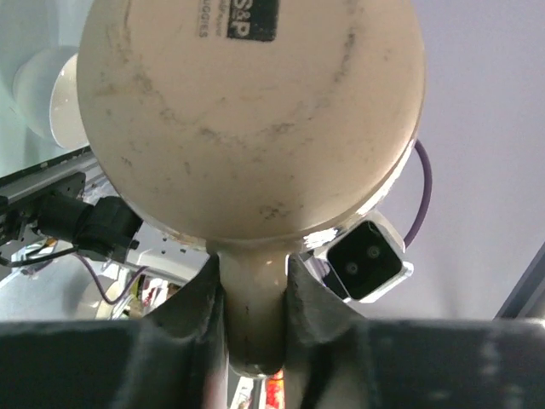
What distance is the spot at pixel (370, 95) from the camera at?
84 millimetres
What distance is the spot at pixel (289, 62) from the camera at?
80 millimetres
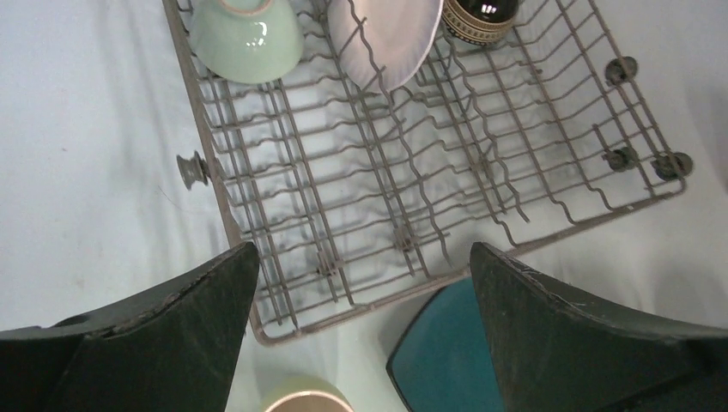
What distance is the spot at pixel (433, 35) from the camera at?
312 millimetres
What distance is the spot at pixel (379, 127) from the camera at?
426 millimetres
